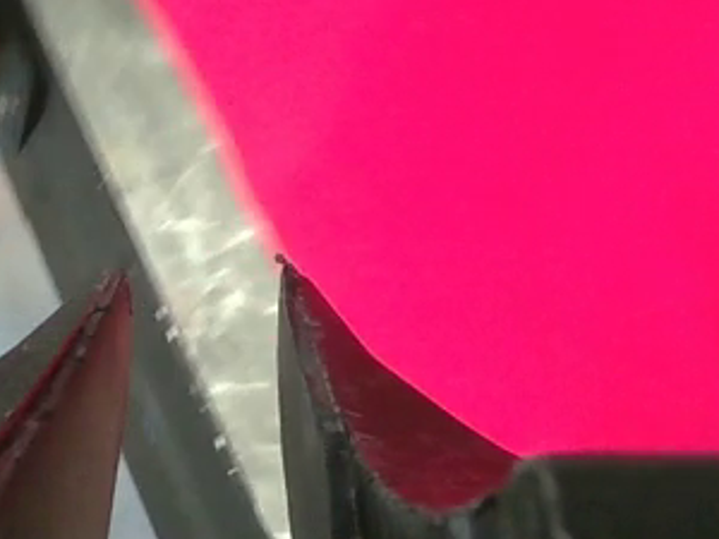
[INFO] pixel <171, 113> vs pixel <492, 202> farther: Pixel <171, 113>.
[INFO] greater camera distance (pixel <475, 370>, pixel <708, 350>): Pixel <475, 370>.
[INFO] pixel <166, 389> or pixel <650, 17> farther away: Pixel <166, 389>.
[INFO] pixel <492, 202> ↔ pixel <708, 350> distance: 58 millimetres.
[INFO] pixel <365, 17> camera depth: 242 millimetres.
[INFO] 3D dist pixel <475, 370> to pixel <171, 113>: 182 millimetres.
